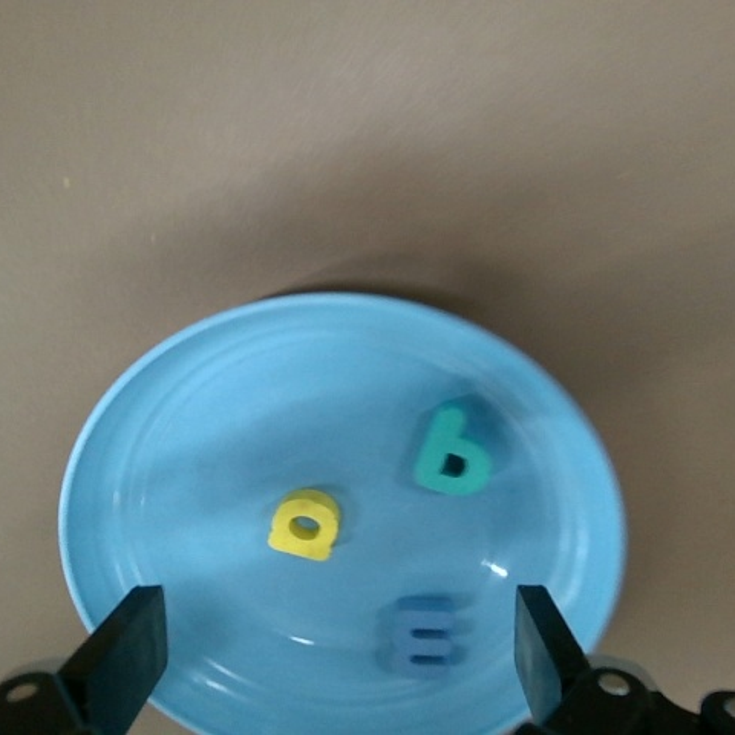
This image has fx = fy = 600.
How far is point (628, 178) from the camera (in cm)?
18.9
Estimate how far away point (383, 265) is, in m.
0.199
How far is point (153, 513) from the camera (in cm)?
22.0
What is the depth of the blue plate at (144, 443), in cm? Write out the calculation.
True size ~ 19.1 cm
Edges: (58, 514), (623, 514)
Size in pixels = 623 - 58 = 565 px
Distance from the camera = focal length * true size / size in pixels = 600 * 19.1 / 565 = 20.3 cm
